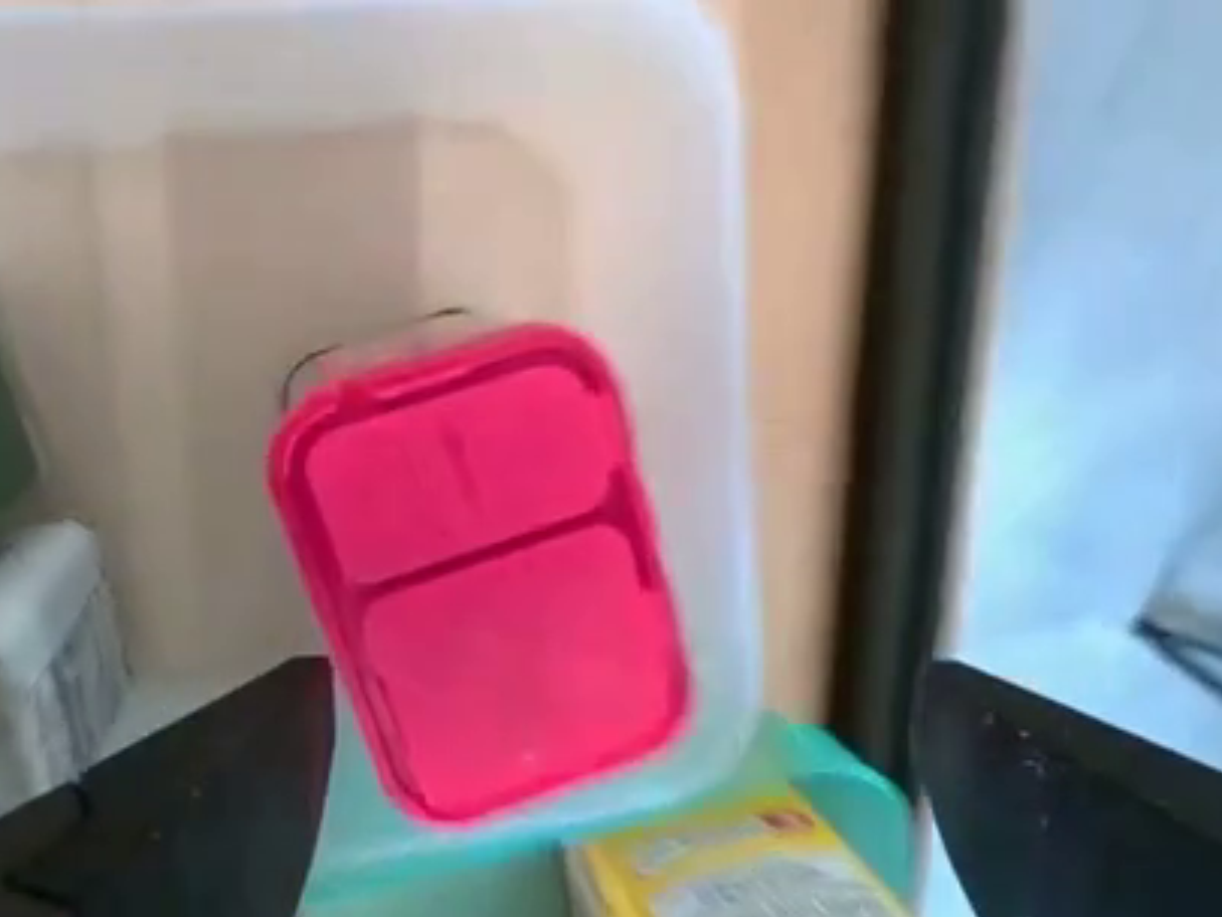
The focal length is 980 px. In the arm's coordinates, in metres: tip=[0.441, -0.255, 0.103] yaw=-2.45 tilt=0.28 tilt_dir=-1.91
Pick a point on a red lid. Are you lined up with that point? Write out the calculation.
Red lid: at (457, 481)
Spot straight below the gripper: (569, 625)
Error right in the image ≈ -0.016 m
Error up in the image ≈ 0.021 m
Image right, in the arm's axes = (cos(yaw), sin(yaw)) = (cos(-2.45), sin(-2.45)) = (-0.770, -0.638)
Image up, in the arm's axes = (-sin(yaw), cos(yaw)) = (0.638, -0.770)
Move = error right × image right + error up × image up = -0.016 × (-0.770, -0.638) + 0.021 × (0.638, -0.770) = (0.026, -0.006) m
New position = tip + move = (0.441, -0.255) + (0.026, -0.006) = (0.467, -0.261) m
Distance to move = √(0.026² + (-0.006)²) = 0.027 m
Lined up (within 0.02 m)? 0.027 ≥ 0.02, so no
